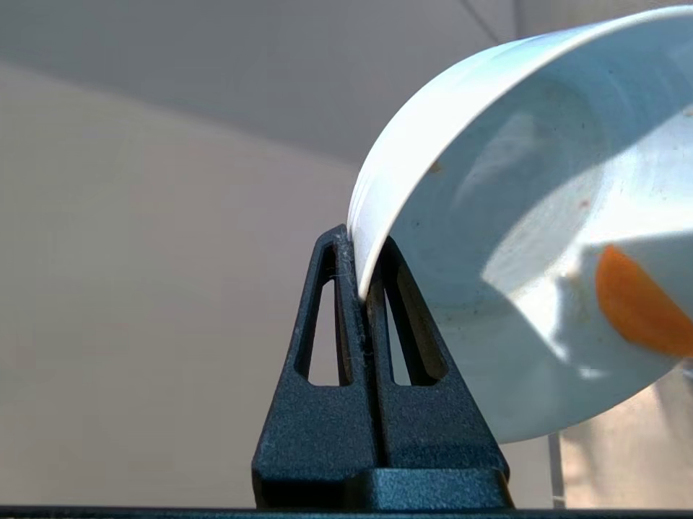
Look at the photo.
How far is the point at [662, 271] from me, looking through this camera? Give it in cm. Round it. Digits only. 16
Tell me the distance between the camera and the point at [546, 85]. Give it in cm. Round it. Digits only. 14
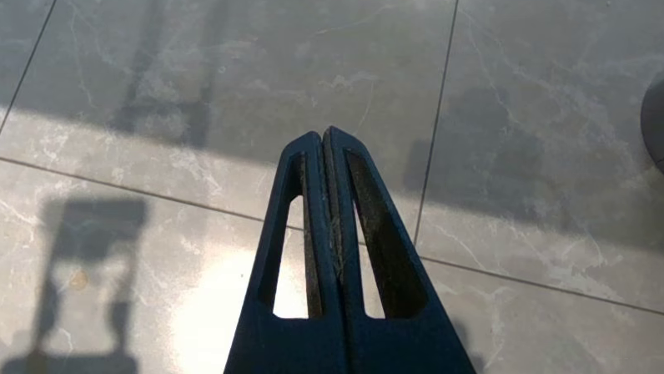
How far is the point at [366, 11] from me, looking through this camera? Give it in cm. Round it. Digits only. 78
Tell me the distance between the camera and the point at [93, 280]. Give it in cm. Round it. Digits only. 66
